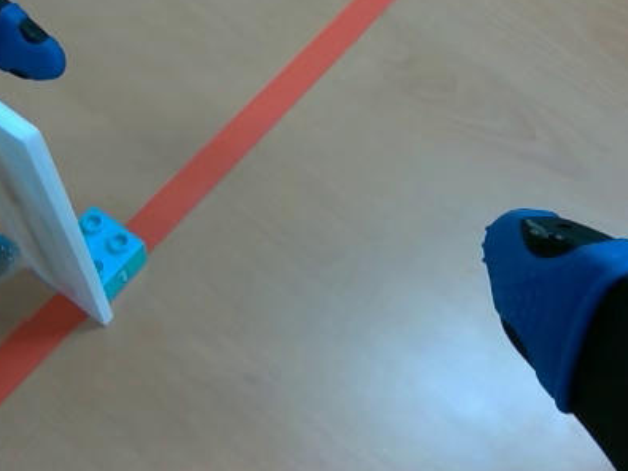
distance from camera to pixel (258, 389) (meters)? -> 0.285 m.
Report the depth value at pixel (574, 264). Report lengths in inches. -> 3.5 in.
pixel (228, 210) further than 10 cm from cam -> Yes.
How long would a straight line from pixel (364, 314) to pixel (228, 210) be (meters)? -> 0.087 m.
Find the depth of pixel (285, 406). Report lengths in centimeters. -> 28.4 cm.
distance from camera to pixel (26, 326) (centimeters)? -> 28.2 cm.
